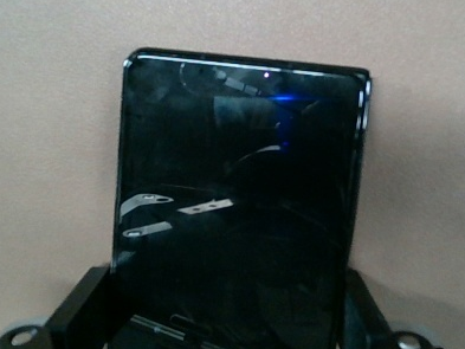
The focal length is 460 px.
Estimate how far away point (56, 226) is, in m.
0.153
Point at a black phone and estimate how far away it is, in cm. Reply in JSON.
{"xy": [240, 148], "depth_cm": 13.1}
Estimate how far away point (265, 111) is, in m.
0.129
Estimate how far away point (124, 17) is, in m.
0.142
